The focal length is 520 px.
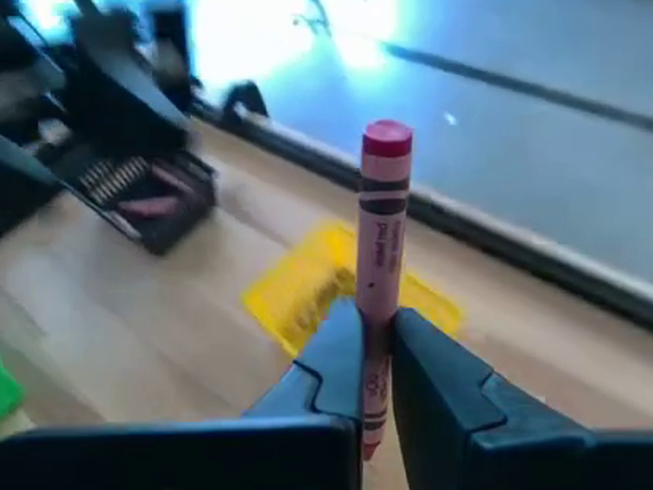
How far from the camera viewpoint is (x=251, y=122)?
2.116 feet

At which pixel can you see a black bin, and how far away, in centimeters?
(148, 199), 60.6 centimeters

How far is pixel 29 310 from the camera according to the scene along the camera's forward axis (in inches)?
21.14

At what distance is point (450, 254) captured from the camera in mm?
485

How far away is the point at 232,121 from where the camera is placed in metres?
0.651

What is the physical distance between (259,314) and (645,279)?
4.347ft

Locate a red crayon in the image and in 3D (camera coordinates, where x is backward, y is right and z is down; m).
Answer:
(381,222), at (-0.090, 0.010, -0.004)

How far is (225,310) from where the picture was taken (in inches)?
19.38

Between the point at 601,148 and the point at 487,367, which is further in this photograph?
the point at 601,148

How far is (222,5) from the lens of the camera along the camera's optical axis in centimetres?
279.5

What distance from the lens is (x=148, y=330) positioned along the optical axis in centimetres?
49.4

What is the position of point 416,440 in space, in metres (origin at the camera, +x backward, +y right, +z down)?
(-0.080, 0.014, 0.030)

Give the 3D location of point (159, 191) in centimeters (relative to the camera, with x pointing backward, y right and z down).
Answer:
(-61.0, -19.7, -6.4)

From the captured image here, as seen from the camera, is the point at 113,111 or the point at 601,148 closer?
the point at 113,111

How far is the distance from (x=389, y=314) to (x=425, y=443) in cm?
2.8

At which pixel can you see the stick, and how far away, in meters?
(378, 294), 0.098 meters

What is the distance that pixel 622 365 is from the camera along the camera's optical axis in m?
0.393

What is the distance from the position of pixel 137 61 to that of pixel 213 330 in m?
0.326

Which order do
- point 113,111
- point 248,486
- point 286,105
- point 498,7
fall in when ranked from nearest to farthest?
point 248,486 < point 113,111 < point 286,105 < point 498,7

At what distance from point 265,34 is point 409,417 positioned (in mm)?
2701
